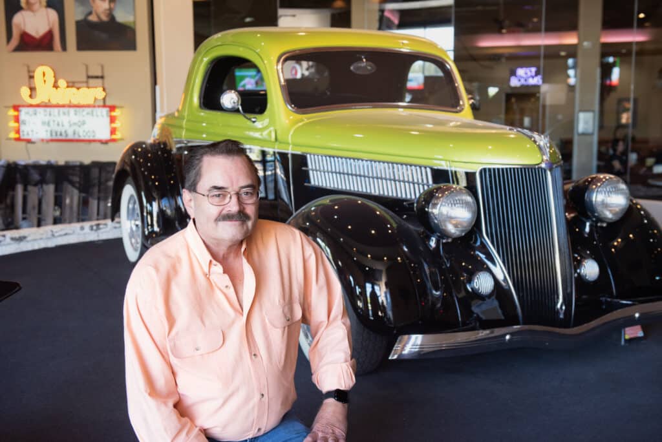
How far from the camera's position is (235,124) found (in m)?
4.36

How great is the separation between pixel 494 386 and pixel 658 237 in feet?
3.84

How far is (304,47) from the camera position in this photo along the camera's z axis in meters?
4.23

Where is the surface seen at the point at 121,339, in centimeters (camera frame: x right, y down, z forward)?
(-117, 66, 386)

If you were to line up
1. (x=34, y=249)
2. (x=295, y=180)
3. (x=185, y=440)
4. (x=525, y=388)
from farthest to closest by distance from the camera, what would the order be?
(x=34, y=249) > (x=295, y=180) > (x=525, y=388) > (x=185, y=440)

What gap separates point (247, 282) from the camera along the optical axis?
1852 millimetres

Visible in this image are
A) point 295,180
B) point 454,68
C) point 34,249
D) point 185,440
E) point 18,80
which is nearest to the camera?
point 185,440

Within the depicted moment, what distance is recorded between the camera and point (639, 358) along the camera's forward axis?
11.6ft

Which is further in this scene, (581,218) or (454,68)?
(454,68)

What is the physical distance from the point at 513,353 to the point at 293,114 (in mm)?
1808

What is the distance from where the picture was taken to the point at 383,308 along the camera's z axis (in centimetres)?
279

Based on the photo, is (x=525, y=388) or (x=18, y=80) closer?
(x=525, y=388)

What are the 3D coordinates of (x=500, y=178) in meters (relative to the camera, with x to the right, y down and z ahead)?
(0.79, -0.20, 3.25)

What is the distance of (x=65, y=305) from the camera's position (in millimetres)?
4535

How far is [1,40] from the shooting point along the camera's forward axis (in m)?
10.7

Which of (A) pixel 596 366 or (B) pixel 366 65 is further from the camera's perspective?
(B) pixel 366 65

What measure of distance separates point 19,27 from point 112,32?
1476 mm

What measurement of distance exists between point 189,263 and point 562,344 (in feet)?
6.36

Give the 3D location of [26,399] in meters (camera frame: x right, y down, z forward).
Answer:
(-1.33, 0.78, 3.03)

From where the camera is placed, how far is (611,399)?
303cm

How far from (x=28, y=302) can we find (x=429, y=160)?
289 centimetres

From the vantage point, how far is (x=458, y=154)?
10.9ft

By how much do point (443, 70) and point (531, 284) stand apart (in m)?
2.06
